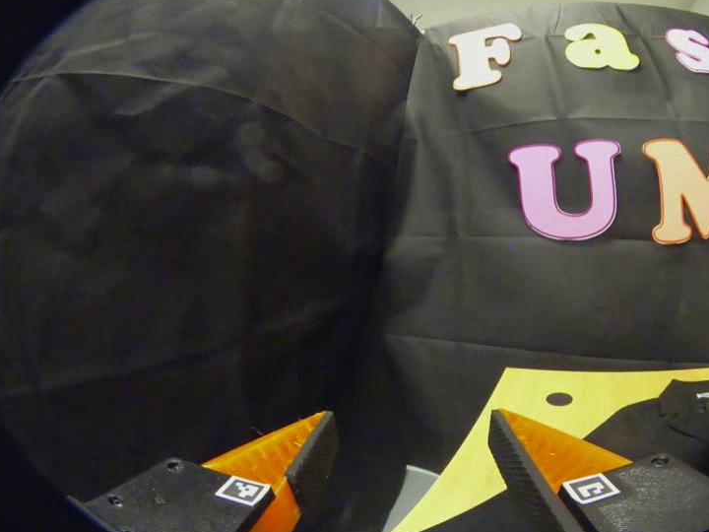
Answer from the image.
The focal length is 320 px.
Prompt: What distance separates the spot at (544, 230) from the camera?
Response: About 28.0 in

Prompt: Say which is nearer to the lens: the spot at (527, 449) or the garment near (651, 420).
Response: The spot at (527, 449)

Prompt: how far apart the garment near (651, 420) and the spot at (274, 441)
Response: About 20.8 in

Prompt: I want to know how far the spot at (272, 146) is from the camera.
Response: About 17.7 in

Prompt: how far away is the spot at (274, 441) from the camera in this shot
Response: About 4.4 in

